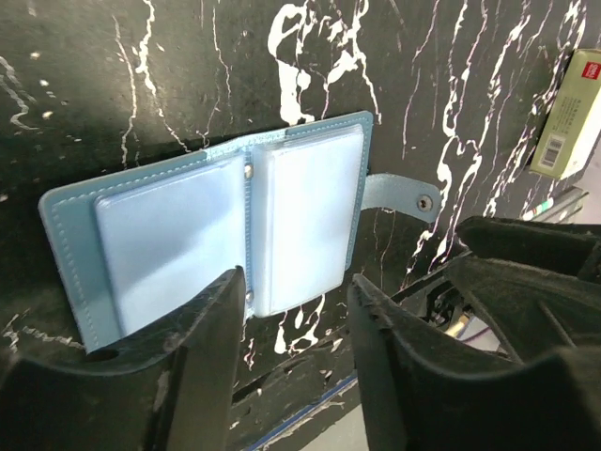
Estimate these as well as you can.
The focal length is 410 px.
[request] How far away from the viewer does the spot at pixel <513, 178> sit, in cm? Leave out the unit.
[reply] 39.8
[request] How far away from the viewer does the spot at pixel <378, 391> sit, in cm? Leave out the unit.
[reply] 10.0
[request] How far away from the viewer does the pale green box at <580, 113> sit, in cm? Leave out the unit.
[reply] 35.7
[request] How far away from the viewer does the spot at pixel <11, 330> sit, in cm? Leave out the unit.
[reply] 14.5
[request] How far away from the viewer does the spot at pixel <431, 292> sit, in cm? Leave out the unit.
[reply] 39.4
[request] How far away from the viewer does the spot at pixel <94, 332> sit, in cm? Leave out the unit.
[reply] 15.2
